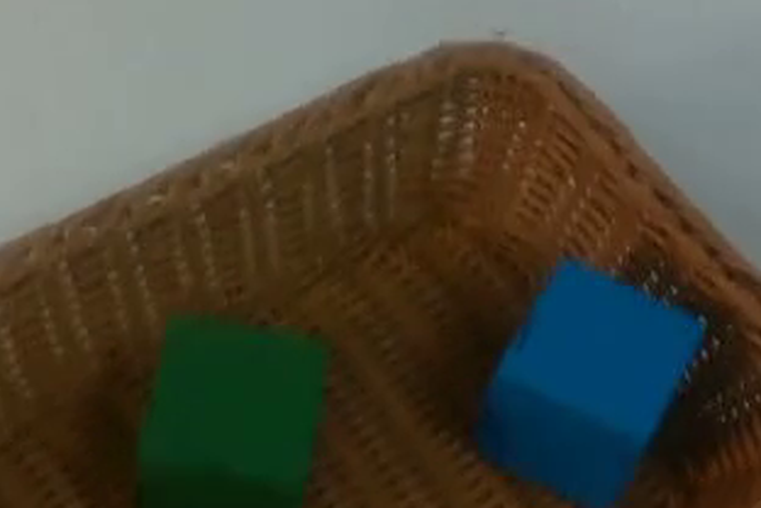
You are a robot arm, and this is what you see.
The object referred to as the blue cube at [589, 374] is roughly 0.07 metres long.
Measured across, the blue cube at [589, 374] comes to 0.05 metres.
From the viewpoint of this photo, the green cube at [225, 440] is 0.42 metres away.
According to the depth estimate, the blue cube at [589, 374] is 0.44 metres from the camera.
